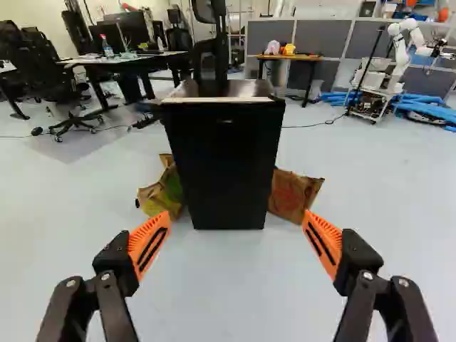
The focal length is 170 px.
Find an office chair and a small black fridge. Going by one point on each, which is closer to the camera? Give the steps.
Office chair: at (211, 43), depth ≈ 96.3 cm
Small black fridge: at (224, 167), depth ≈ 77.6 cm
Compare the depths: 77.6 < 96.3
Closer: small black fridge
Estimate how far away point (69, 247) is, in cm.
101.8
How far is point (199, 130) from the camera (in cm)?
65.9
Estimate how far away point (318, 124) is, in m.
2.352
